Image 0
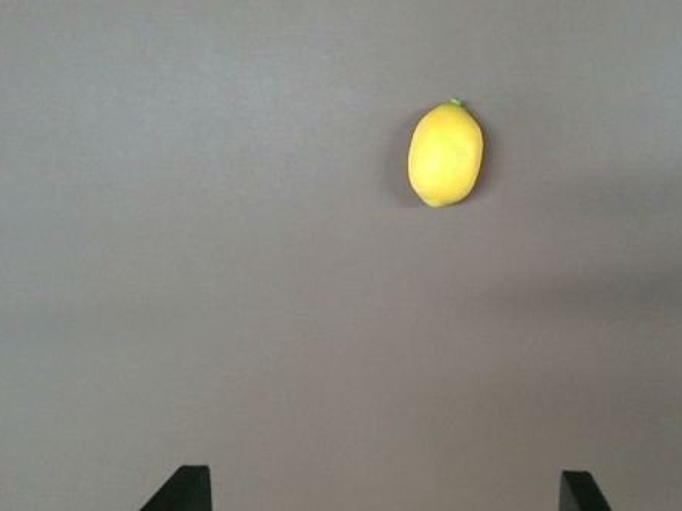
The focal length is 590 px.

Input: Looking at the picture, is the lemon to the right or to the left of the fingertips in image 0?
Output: Right
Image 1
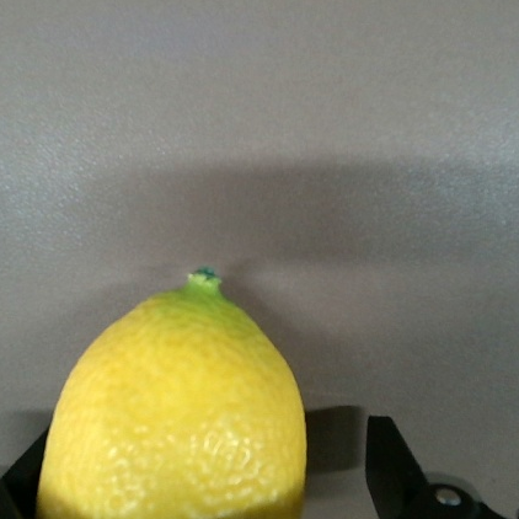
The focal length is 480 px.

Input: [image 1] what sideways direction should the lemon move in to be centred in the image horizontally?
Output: Right
